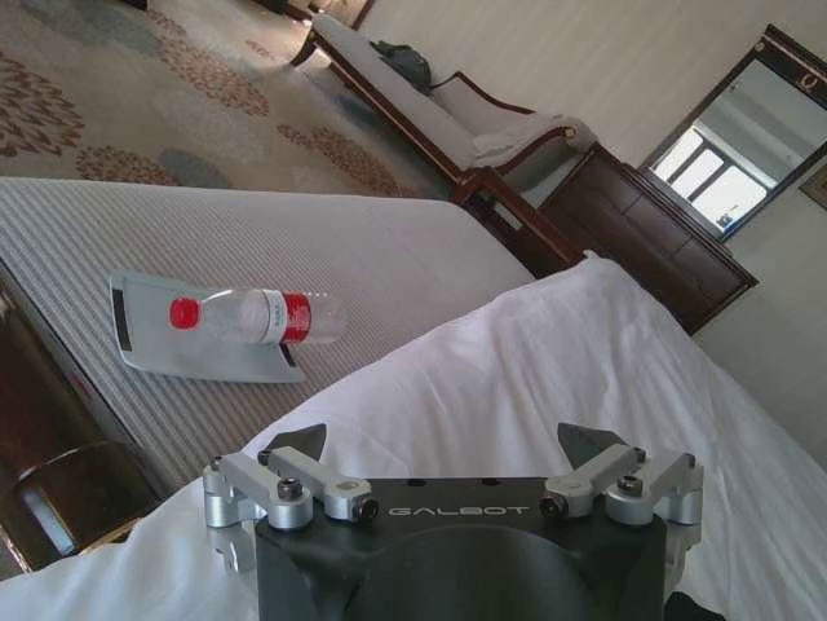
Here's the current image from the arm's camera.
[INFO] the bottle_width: 6.1 cm.
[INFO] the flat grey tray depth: 49.0 cm.
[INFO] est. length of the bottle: 21.1 cm.
